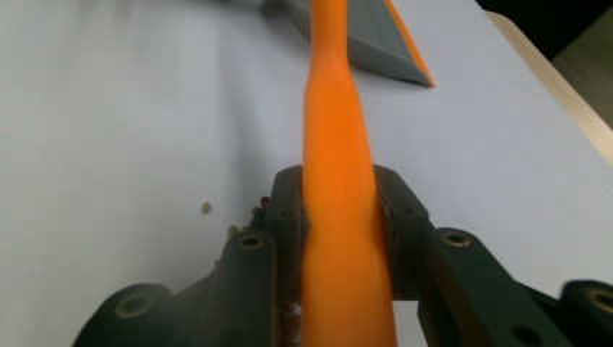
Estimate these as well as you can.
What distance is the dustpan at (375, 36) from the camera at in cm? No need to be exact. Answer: 31
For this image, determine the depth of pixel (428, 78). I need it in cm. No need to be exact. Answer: 28
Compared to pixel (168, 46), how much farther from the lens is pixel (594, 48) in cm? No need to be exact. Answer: 94
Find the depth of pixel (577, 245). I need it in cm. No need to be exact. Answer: 21
